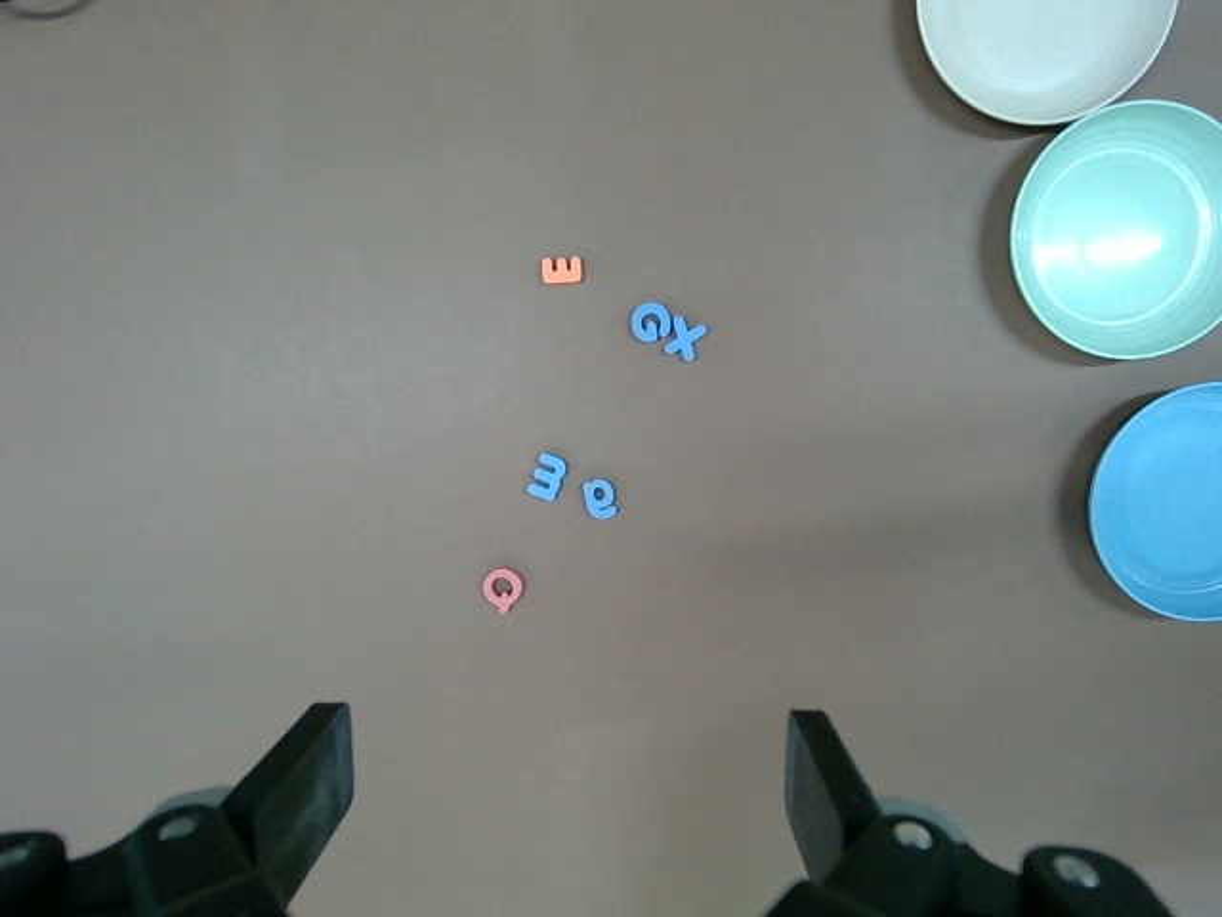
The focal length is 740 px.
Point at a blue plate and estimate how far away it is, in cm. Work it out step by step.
Pixel: (1156, 491)
Edges: (1155, 402), (1155, 610)
Span in the image = 610 - 402 = 208 px
Real span ≈ 17.3 cm
Depth = focal length · real span / span in the image = 740 · 17.3 / 208 = 61.5 cm
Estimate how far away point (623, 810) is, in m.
0.658
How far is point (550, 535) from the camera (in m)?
0.634
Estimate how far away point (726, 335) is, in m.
0.614
